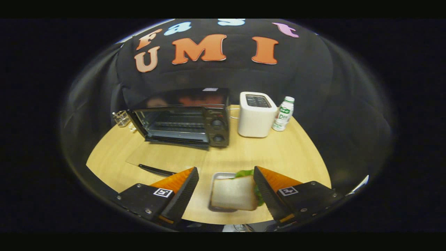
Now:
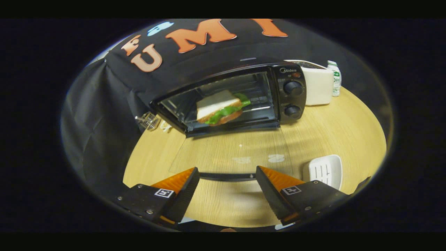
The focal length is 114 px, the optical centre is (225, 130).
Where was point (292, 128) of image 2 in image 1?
[219, 151]
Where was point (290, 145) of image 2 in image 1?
[211, 163]
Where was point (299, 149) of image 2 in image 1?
[217, 167]
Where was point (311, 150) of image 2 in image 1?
[228, 171]
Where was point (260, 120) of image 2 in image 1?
[196, 140]
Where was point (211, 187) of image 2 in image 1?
[151, 180]
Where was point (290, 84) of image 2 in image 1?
[216, 121]
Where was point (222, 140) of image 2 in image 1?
[168, 149]
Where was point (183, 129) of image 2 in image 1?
[144, 134]
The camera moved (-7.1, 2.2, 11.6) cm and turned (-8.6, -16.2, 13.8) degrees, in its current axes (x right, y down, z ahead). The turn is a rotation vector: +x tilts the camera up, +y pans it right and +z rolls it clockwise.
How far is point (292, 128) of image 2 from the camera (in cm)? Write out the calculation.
Match in image 1: (219, 151)
Lens distortion: too large to triangulate
Depth ≈ 25.2 cm
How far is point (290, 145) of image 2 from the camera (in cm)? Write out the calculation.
Match in image 1: (211, 163)
Lens distortion: too large to triangulate
Depth ≈ 23.1 cm
